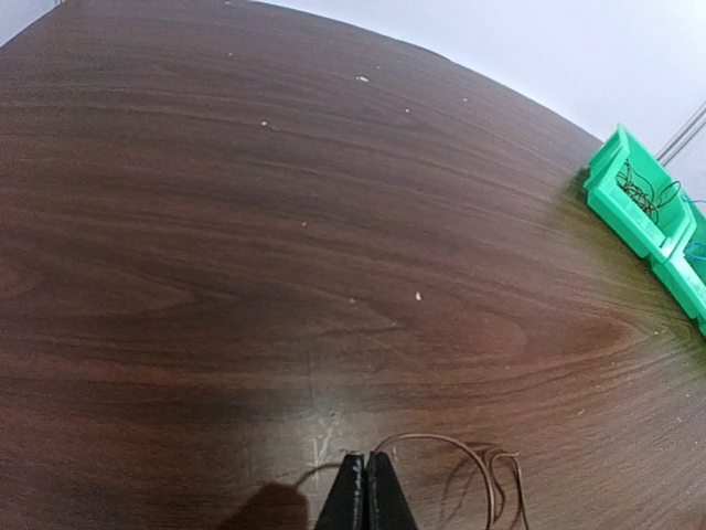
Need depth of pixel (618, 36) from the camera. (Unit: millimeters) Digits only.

443

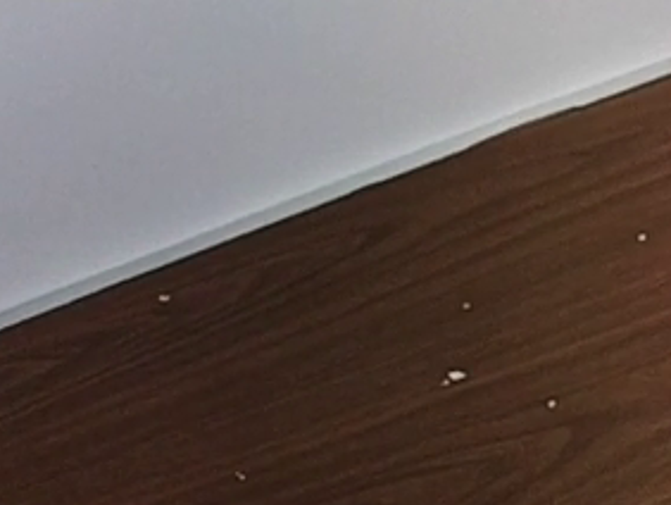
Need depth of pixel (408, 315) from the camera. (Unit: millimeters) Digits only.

461

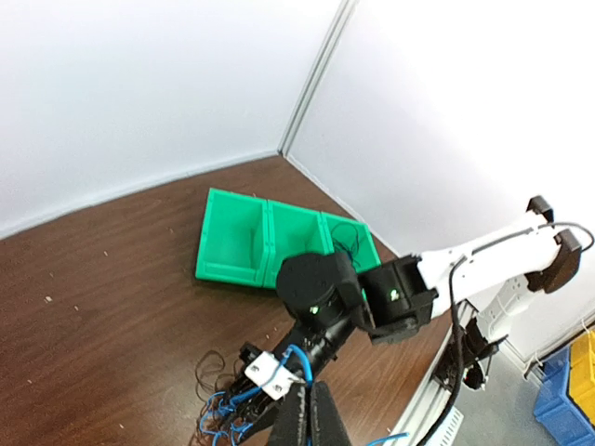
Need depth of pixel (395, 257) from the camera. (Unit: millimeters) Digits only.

818

